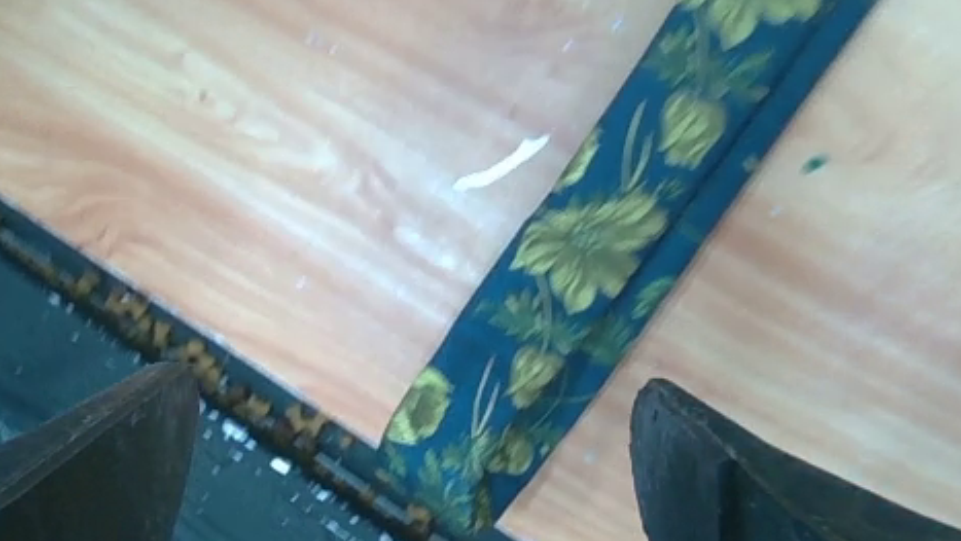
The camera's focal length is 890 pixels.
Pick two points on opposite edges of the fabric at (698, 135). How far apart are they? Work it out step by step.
Physical size: about 4.5 cm
Edge pixels: (624, 82), (750, 172)
Size in pixels = sqrt((750 - 624)^2 + (172 - 82)^2) = 155 px
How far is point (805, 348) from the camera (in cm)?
26.4
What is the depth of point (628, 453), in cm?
28.7
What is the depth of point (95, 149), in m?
0.347
